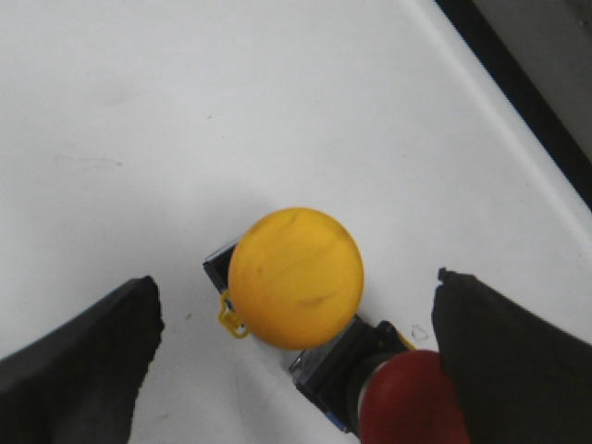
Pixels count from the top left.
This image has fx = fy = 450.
### Find the depth of point 293,420.
about 0.197 meters

### Depth-wise, point 309,218 or point 379,245: which comes first?
point 309,218

### Can you tell me which is farther away, point 399,191 or point 166,367?
point 399,191

